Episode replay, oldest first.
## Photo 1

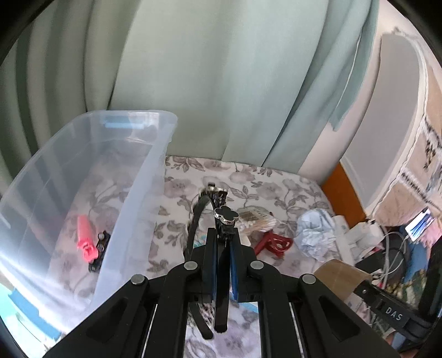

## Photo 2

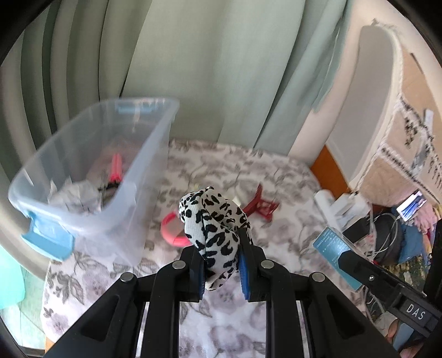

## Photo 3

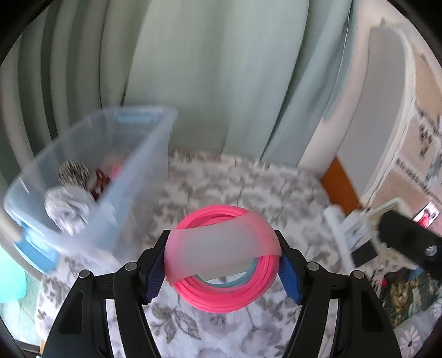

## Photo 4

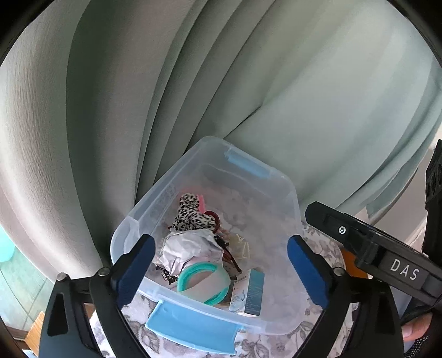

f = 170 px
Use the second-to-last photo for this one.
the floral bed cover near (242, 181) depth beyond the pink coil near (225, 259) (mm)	323
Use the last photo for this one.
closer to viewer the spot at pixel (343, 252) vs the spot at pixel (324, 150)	spot at pixel (324, 150)
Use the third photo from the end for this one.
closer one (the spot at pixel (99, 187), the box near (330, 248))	box near (330, 248)
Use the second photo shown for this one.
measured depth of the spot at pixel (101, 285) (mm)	187
